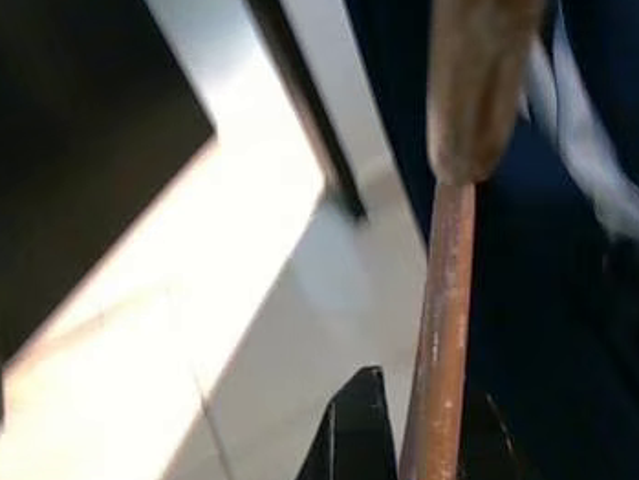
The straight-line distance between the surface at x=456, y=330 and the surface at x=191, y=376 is one hundred nineteen centimetres.
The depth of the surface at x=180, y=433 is one hundred fifteen centimetres.
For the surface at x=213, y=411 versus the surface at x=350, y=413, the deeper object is the surface at x=213, y=411.
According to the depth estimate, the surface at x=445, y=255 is nine centimetres from the camera.
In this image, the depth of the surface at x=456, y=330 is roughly eight centimetres.
